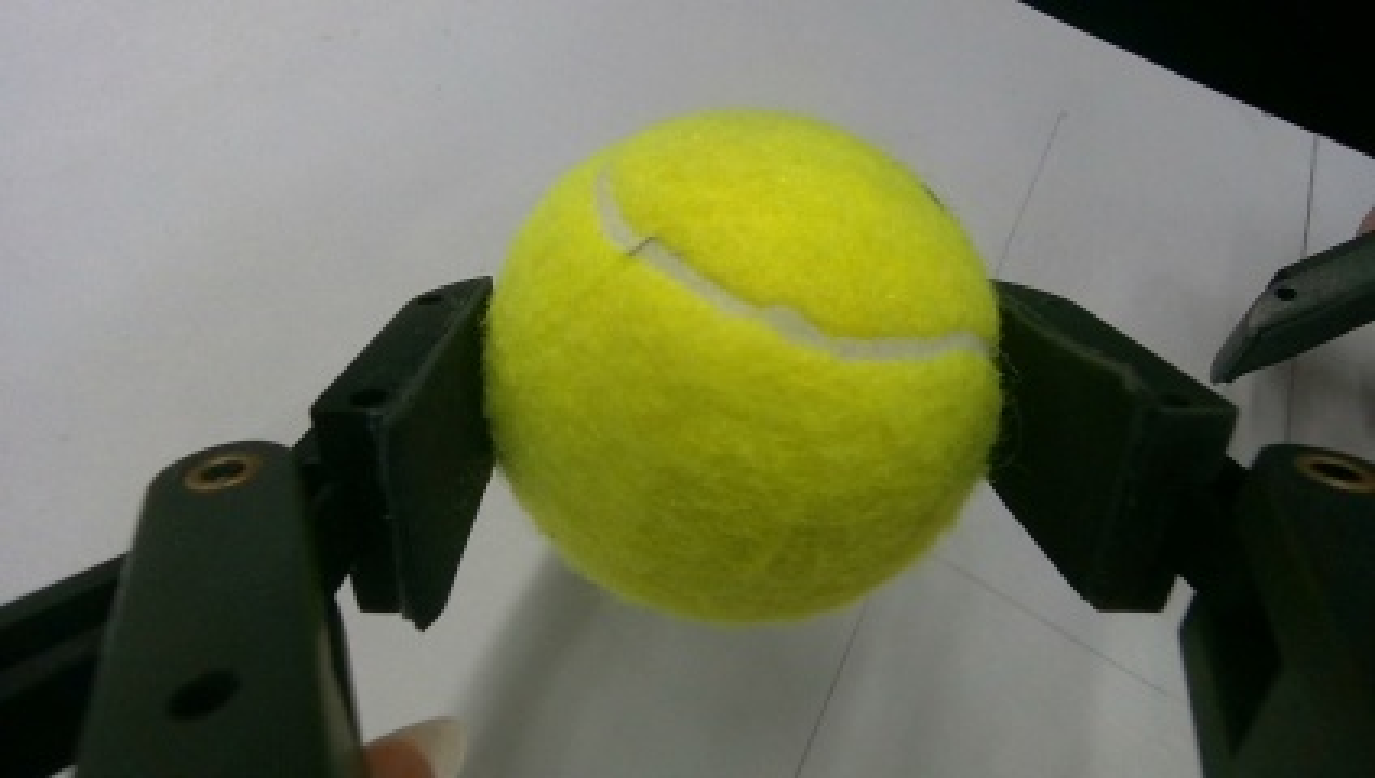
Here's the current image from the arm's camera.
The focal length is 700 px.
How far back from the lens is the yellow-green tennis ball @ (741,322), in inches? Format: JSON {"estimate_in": 2.9}
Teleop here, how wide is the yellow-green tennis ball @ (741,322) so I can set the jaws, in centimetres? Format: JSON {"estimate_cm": 6.4}
